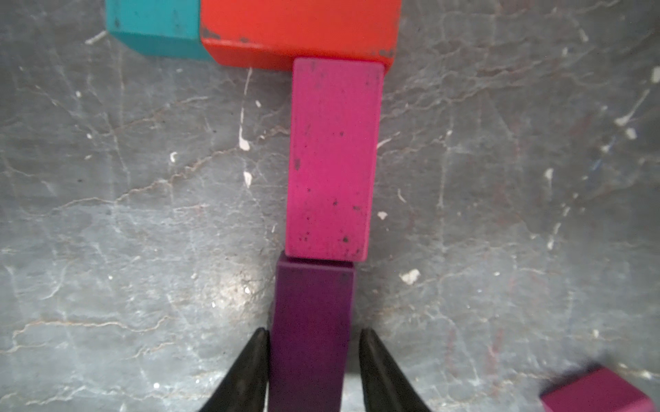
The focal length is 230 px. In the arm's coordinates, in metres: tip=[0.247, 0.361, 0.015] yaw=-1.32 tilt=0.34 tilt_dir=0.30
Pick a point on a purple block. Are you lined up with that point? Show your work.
Purple block: pixel (312, 296)
Going straight down, the gripper lands at: (319, 338)
Gap right in the picture ≈ -0.002 m
Gap up in the picture ≈ 0.023 m
Picture right, in the arm's axes = (cos(yaw), sin(yaw)) = (cos(-1.32), sin(-1.32)) = (0.248, -0.969)
Picture up, in the arm's axes = (-sin(yaw), cos(yaw)) = (0.969, 0.248)
Move = gap right × picture right + gap up × picture up = -0.002 × (0.248, -0.969) + 0.023 × (0.969, 0.248) = (0.022, 0.008) m
Goal = tip + move = (0.247, 0.361) + (0.022, 0.008) = (0.269, 0.369) m
Distance to move = √(0.022² + 0.008²) = 0.023 m
Lined up (within 0.02 m)? 0.023 ≥ 0.02, so no
